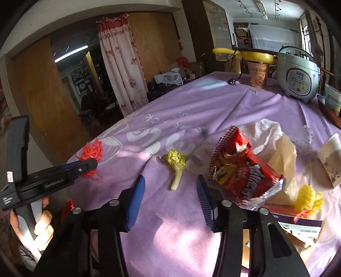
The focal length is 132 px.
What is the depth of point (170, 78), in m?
1.756
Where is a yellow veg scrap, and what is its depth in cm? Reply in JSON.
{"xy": [176, 164], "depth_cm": 21.0}
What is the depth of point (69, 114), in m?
1.177
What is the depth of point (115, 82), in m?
1.499
